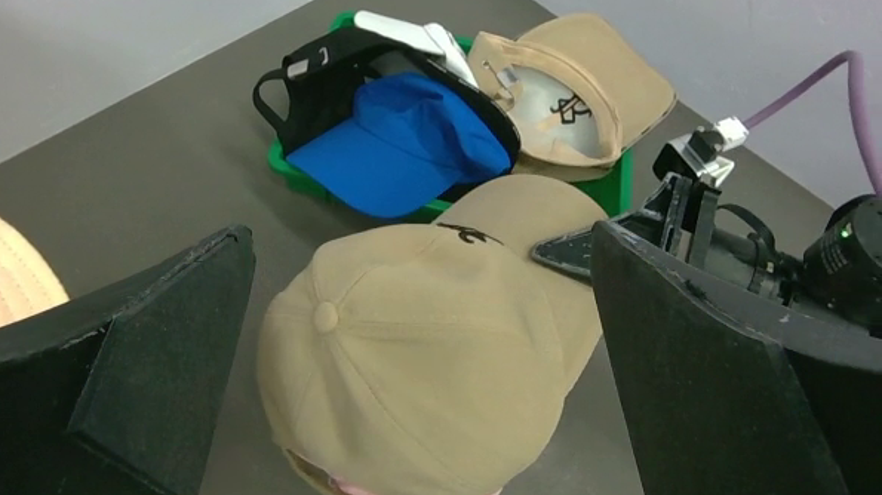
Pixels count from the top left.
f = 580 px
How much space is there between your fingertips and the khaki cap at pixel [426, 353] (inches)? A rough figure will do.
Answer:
I'd put it at 7 inches.
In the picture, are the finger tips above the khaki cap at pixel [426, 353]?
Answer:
Yes.
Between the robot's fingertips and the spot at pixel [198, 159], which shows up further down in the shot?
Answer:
In the shot, the robot's fingertips appear further down.
